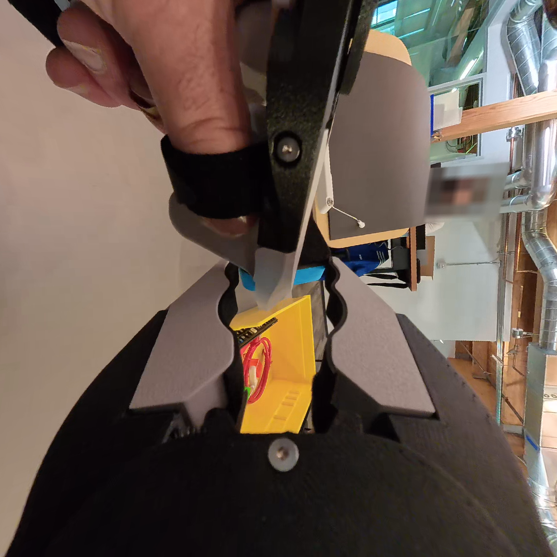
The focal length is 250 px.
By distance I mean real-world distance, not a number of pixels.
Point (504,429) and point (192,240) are 6502 mm apart.
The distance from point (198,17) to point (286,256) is 67 mm.
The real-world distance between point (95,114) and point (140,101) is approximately 197 mm.
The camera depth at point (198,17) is 60 mm.
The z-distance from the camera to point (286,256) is 95 mm.
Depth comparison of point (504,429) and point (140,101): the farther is point (504,429).
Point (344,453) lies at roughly 49 mm from the camera.
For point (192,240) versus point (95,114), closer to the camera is point (192,240).
